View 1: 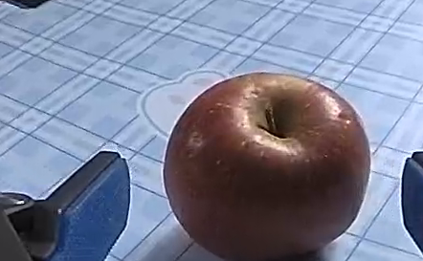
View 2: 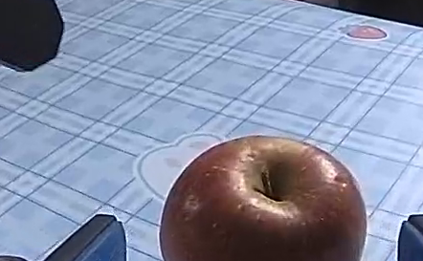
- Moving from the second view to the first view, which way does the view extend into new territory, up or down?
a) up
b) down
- b) down
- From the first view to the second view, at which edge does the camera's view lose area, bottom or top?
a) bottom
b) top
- a) bottom
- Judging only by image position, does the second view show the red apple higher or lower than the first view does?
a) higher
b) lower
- b) lower
